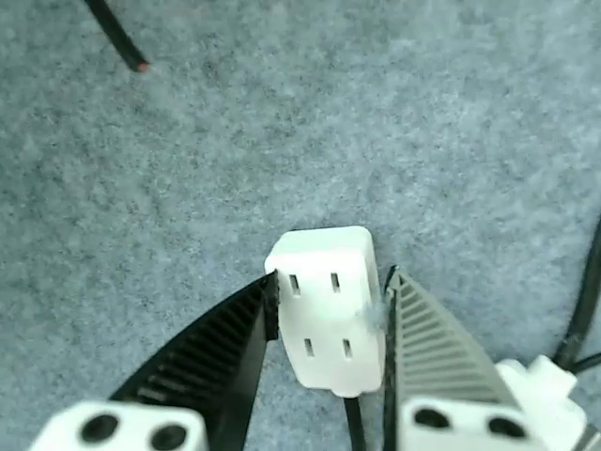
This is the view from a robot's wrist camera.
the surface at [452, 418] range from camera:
7.4 cm
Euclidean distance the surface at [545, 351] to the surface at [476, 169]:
6.7 cm
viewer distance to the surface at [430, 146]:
12.2 cm
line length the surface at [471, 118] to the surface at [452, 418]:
8.0 cm
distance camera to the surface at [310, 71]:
11.9 cm
